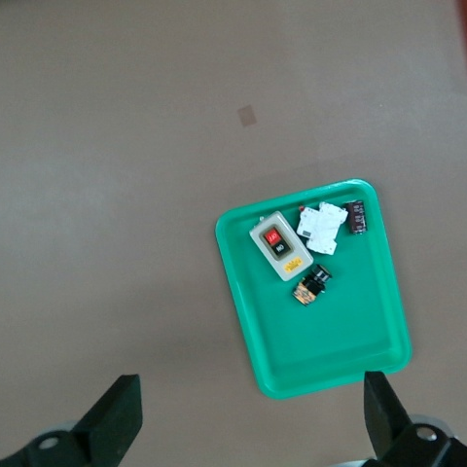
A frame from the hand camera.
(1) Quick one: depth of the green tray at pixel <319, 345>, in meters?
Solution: 0.652 meters.
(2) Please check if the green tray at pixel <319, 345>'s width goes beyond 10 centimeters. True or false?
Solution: True.
